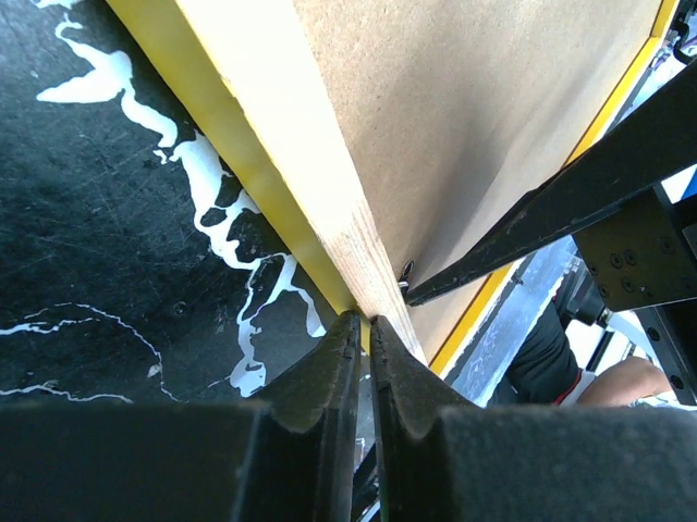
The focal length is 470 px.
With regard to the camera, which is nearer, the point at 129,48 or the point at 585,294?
the point at 129,48

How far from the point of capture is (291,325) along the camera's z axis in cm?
14.8

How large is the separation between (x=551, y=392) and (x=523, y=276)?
67.7cm

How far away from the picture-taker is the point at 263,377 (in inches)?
5.86

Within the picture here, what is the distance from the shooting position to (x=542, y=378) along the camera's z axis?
1.019 meters

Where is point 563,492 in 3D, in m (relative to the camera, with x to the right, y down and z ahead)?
(0.014, 0.015, 0.029)

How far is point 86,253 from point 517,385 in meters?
1.068

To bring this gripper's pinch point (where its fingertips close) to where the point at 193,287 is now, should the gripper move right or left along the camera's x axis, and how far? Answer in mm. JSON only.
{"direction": "left", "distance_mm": 39}

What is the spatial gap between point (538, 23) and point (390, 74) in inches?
3.63

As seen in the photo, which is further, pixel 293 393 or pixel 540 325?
pixel 540 325

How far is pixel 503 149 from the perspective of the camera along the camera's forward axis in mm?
204

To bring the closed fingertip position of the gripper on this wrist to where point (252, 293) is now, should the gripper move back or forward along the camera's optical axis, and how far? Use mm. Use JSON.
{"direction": "back", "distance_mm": 25}

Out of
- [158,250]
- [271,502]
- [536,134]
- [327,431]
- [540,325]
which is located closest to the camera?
[271,502]

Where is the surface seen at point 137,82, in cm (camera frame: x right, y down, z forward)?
(-3.3, -2.8, 7.4)

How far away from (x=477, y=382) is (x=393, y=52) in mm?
544

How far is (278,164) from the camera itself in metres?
0.082

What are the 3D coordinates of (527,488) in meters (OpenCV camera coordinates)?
(0.012, 0.015, 0.030)

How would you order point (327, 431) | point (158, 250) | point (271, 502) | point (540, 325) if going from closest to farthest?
point (271, 502) < point (327, 431) < point (158, 250) < point (540, 325)

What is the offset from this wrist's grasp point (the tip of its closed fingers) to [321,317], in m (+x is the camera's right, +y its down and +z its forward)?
(-0.014, 0.000, 0.012)

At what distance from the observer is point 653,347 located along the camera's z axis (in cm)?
17.9

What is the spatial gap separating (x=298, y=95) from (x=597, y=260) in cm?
15.0

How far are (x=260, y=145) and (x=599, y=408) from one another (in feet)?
0.206

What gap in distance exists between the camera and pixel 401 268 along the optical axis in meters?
0.176

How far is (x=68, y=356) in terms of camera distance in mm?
88

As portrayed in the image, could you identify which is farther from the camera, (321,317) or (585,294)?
(585,294)

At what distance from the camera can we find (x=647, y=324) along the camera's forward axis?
17.8 centimetres

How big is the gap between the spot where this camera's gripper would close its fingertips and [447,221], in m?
0.066
